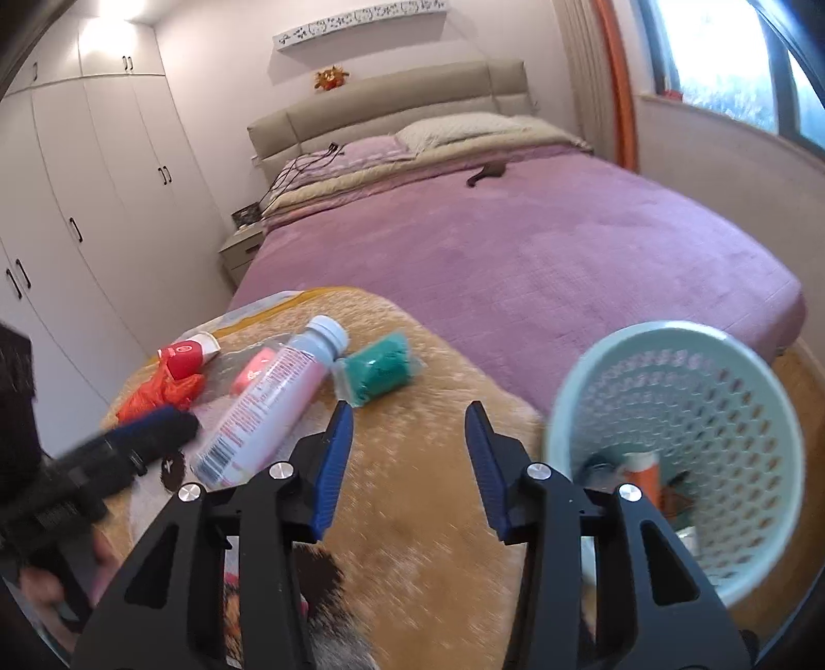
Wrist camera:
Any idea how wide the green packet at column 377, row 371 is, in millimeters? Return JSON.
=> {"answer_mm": 38}
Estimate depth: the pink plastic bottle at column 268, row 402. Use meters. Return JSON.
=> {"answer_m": 0.210}
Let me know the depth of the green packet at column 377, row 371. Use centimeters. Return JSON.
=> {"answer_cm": 22.7}
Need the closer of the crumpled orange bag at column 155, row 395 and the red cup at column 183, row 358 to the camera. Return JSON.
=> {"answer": "crumpled orange bag"}
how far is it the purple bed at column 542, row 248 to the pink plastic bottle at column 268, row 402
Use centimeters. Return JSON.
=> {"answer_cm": 70.4}
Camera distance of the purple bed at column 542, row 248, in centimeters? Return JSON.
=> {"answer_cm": 71.1}
